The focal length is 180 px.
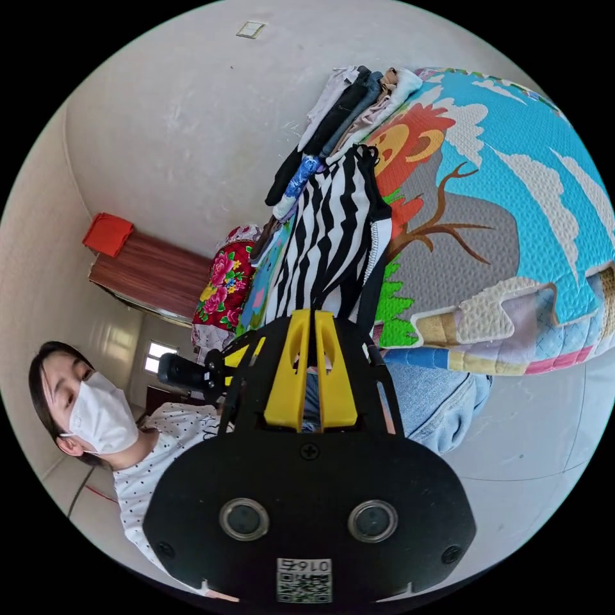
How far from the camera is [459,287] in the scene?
0.516 feet

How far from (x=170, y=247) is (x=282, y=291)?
2658 millimetres

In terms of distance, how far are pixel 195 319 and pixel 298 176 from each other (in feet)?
5.583

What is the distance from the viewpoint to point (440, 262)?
7.21 inches

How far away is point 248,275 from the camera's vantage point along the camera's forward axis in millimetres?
1570

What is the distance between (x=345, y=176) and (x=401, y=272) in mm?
438

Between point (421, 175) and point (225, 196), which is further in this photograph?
point (225, 196)

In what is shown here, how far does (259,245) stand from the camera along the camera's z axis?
1.381 m

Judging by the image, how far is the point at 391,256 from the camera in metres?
0.260

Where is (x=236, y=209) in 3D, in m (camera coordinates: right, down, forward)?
(-0.764, -1.093, 1.608)

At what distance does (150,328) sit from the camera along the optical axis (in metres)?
4.586

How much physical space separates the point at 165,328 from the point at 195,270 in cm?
410.6

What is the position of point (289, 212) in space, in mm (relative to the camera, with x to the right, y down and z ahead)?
(-132, -660, 1060)

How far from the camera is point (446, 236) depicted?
179 mm

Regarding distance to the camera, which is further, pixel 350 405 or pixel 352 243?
pixel 352 243

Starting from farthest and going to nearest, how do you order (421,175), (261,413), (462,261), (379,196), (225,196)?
(225,196) > (379,196) > (421,175) > (462,261) > (261,413)

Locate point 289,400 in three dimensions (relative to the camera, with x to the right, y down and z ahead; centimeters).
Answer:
(-0.8, 3.4, 6.6)

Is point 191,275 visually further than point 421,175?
Yes

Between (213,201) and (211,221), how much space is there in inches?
13.16

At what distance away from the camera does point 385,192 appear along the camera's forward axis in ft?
1.013

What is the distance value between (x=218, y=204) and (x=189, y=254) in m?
1.162

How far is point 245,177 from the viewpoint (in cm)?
125.1

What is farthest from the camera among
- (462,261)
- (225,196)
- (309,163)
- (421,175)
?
(225,196)
